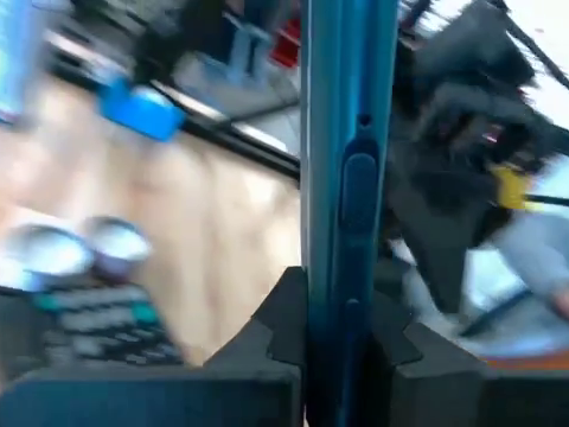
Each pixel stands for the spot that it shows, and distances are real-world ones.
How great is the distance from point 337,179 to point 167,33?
63.3 cm

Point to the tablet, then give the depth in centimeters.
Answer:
(347,178), 6.2 centimeters

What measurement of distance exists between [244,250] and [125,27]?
15.41 inches

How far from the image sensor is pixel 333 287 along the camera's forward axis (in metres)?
0.068

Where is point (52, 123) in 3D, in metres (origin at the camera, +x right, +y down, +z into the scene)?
(-0.323, -0.125, 0.530)

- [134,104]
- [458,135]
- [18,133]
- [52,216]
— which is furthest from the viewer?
[134,104]

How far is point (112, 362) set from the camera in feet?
0.965

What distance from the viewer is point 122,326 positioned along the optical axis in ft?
1.076

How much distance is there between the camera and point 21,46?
0.422 meters

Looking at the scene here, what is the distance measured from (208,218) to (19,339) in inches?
12.75

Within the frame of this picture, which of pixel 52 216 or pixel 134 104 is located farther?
pixel 134 104

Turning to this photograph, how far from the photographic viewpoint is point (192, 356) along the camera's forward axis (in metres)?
0.373

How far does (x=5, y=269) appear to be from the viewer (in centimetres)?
33.2

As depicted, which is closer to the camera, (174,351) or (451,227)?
(451,227)

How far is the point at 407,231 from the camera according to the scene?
0.207 m

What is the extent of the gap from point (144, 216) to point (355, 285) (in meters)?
0.463

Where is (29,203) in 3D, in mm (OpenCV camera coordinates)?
(-271, -11, 401)

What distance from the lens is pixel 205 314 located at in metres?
0.422
